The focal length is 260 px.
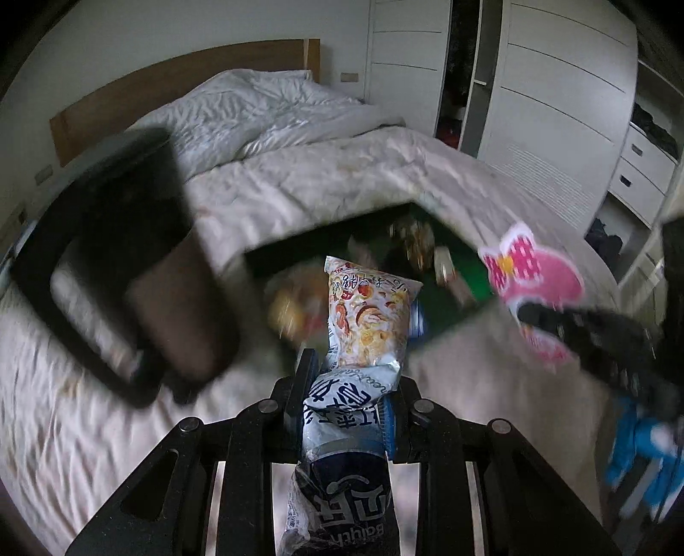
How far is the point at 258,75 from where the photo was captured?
3.432 ft

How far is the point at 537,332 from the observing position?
0.150 m

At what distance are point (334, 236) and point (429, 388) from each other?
253 millimetres

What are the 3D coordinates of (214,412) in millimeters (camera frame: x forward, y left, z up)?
(210, 123, -118)

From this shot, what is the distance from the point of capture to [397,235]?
405mm

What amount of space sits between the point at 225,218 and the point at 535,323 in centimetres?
46.5

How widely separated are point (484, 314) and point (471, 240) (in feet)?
0.497

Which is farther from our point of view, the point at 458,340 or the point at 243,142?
the point at 243,142

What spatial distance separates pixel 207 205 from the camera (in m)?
0.458

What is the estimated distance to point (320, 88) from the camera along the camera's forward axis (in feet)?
3.544

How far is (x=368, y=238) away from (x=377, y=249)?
2.6 cm

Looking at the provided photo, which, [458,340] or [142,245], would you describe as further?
[458,340]

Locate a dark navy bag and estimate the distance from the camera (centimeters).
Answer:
(342, 501), 5.9 centimeters

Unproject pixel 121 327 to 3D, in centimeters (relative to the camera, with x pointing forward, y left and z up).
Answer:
(13.8, 15.9, -2.8)

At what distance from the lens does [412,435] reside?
7.2cm

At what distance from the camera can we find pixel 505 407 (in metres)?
0.222

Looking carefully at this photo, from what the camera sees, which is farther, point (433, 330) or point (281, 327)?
point (433, 330)

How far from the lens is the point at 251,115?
953mm
